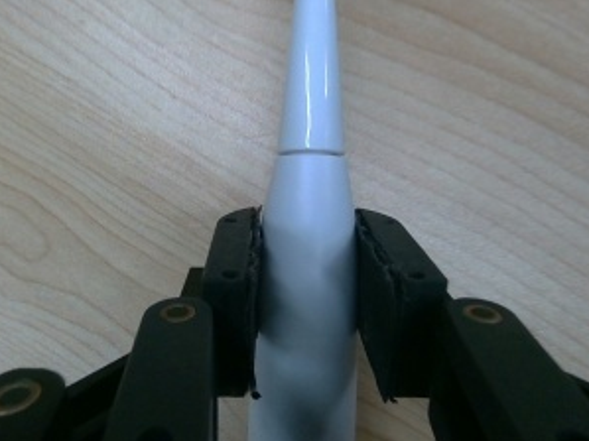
- range the tabletop located at column 52, row 128 to the point at column 168, row 2: 5.0 centimeters
- the tabletop located at column 52, row 128 depth (from camera): 12.1 centimeters
- shallower of the toothbrush handle located at column 306, row 266 and the point at column 172, row 138: the toothbrush handle located at column 306, row 266
- the point at column 115, row 136 depth estimate: 12.1 centimeters
- the point at column 54, row 0 depth (from camera): 12.3 centimeters
- estimated depth of the point at column 168, row 2: 12.2 centimeters
- the point at column 10, row 237 to the toothbrush handle located at column 306, row 266 dist: 9.2 centimeters
